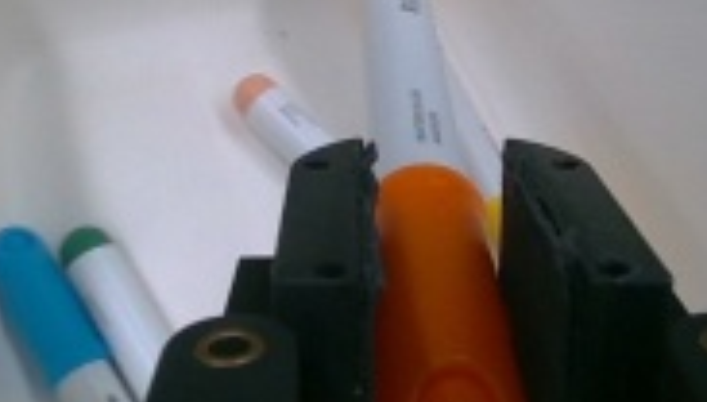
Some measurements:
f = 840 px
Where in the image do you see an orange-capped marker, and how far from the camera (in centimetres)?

(419, 195), 12.2 centimeters

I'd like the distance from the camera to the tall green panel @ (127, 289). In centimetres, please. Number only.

Not in view.

